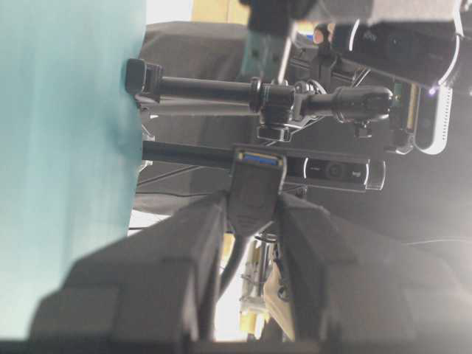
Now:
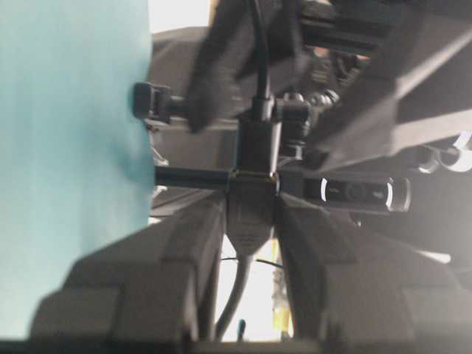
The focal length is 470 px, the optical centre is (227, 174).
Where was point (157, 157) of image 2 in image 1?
[146, 133]
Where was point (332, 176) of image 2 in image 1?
[315, 156]
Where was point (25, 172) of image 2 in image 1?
[21, 131]
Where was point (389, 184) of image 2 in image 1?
[367, 164]
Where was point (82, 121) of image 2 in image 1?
[77, 89]
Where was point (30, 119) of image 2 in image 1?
[29, 79]
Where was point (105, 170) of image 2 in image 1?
[96, 140]
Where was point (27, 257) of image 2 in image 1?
[19, 215]
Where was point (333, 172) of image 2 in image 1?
[316, 152]
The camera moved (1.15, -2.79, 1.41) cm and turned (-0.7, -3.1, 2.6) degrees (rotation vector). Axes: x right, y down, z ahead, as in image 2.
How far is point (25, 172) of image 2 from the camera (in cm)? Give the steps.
In image 1: (21, 131)
Lens distortion: small
Corrected for the turn = (21, 131) rotated by (0.7, 3.1, -2.6) degrees = (49, 135)
Disparity in y = 135 − 172 = -37 px
Pixels from centre = 135 − 174 = -39 px
Depth = (focal length × move down − pixels from centre × move ahead) / disparity = (470 × (-2.79) − (-39) × 1.41) / (-37) = (-1311.3 − (-54.99)) / (-37) = -1256.31 / (-37) = 34.0 cm
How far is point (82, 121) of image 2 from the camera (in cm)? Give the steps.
In image 1: (77, 89)
Lens distortion: small
Corrected for the turn = (77, 89) rotated by (0.7, 3.1, -2.6) degrees = (101, 91)
Disparity in y = 91 − 121 = -30 px
Pixels from centre = 91 − 174 = -83 px
Depth = (focal length × move down − pixels from centre × move ahead) / disparity = (470 × (-2.79) − (-83) × 1.41) / (-30) = (-1311.3 − (-117.03)) / (-30) = -1194.27 / (-30) = 39.8 cm
